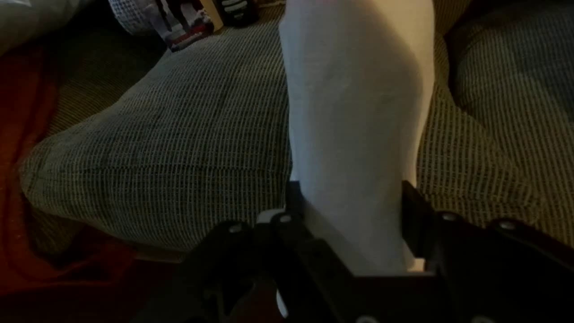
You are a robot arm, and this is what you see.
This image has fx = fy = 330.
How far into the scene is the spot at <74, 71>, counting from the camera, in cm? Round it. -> Approximately 55 cm.
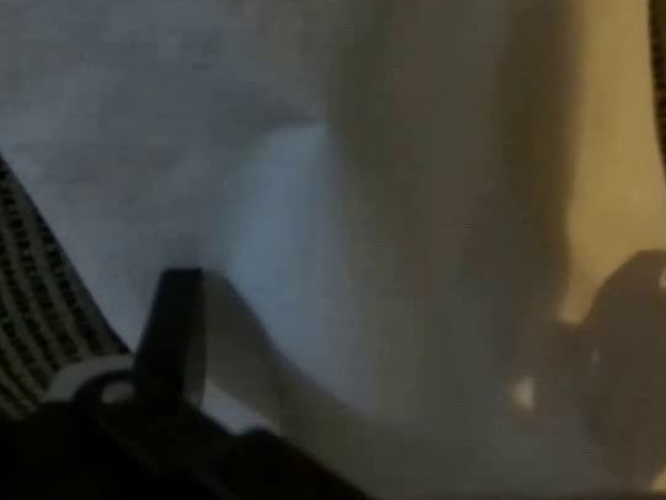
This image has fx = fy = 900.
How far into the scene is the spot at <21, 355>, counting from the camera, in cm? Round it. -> Approximately 19 cm.
